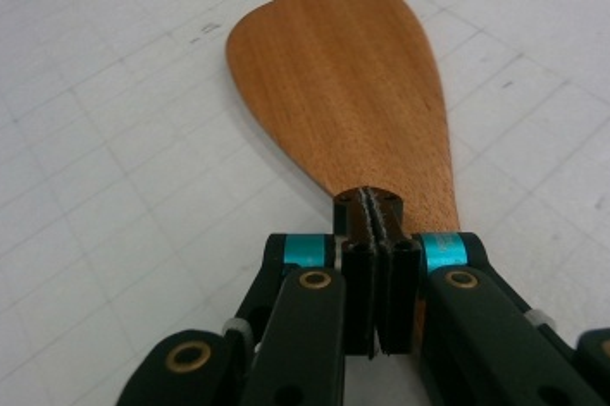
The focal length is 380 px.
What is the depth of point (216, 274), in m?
0.113
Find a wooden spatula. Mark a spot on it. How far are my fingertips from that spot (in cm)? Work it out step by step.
Where the fingertips would meet: at (355, 227), depth: about 11.2 cm
Wooden spatula: at (335, 69), depth: about 13.5 cm
Ahead = object depth - fingertip depth = 13.5 - 11.2 = 2.3 cm
Right of the fingertips: about -0.5 cm
Down from the fingertips: about -5.6 cm
Distance = sqrt(ahead^2 + right^2 + down^2) = sqrt(2.3^2 + (-0.5)^2 + (-5.6)^2) = 6.1 cm
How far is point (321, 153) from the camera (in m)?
0.112
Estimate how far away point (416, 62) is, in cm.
13.2
